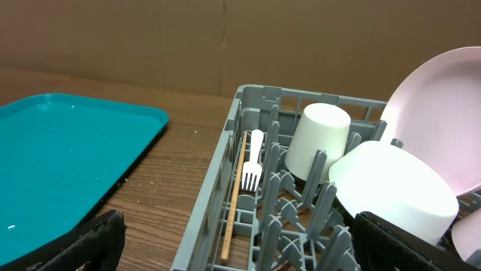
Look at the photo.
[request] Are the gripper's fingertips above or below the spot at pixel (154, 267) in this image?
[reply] Above.
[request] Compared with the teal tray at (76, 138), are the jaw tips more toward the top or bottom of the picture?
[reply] Bottom.
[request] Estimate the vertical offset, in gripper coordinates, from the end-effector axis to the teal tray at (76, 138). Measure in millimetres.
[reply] 104 mm down.
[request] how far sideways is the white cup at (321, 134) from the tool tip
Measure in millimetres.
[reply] 96 mm right.
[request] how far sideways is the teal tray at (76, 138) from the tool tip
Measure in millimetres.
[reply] 273 mm left.
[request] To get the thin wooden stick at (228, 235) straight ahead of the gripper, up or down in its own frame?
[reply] Down.
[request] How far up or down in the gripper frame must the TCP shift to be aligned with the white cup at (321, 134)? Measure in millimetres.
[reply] 48 mm down.
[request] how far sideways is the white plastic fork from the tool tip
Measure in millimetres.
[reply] 16 mm right.
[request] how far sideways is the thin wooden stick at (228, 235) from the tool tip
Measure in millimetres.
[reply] 11 mm left.
